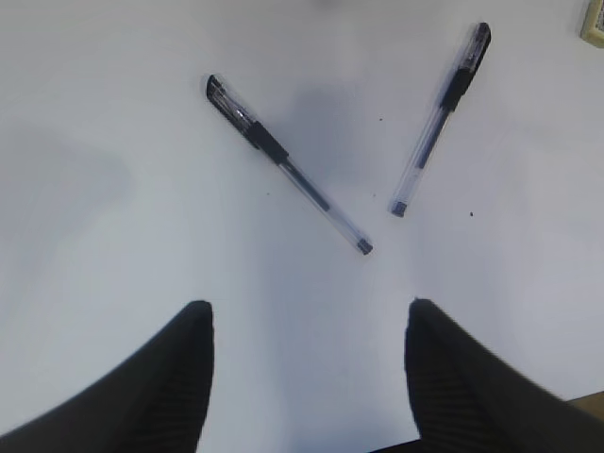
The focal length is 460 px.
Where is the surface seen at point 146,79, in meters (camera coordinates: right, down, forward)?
(-0.096, -0.081, 0.288)

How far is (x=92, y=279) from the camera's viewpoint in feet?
0.916

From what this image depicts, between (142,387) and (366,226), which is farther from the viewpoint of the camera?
(366,226)

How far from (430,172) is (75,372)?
25.9 cm

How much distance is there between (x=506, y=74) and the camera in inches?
13.31

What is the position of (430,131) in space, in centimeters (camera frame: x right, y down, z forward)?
(8.9, -5.5, 32.4)

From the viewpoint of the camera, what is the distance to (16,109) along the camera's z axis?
0.273 m

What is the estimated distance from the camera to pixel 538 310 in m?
0.339

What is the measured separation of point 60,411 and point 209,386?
0.046 m

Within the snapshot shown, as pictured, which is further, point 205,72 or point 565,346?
point 565,346

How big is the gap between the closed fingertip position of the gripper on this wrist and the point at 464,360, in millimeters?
43

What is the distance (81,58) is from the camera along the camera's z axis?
11.04 inches

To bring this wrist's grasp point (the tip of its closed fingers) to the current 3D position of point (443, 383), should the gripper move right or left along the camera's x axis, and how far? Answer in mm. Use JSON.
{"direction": "right", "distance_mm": 26}

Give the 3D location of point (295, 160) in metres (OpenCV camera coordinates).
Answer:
(-0.004, -0.033, 0.305)

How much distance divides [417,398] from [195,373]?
0.052m

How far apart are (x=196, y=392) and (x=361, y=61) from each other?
26.3 cm

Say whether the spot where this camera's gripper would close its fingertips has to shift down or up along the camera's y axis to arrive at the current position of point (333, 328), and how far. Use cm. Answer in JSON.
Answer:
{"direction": "down", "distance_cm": 4.7}

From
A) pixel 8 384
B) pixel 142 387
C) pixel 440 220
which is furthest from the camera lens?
pixel 440 220

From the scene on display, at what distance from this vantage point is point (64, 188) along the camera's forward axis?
27.7 centimetres

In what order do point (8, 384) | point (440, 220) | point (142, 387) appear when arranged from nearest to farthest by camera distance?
1. point (142, 387)
2. point (8, 384)
3. point (440, 220)

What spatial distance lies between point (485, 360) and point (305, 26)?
0.268 metres

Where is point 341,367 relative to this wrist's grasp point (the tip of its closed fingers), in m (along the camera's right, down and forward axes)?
(0.023, 0.072, 0.188)

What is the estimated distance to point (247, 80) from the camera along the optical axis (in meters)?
0.300

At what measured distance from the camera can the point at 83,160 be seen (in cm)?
28.0

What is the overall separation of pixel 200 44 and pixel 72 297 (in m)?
0.173

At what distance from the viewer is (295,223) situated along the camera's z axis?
30.4 centimetres

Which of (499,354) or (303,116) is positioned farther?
(499,354)
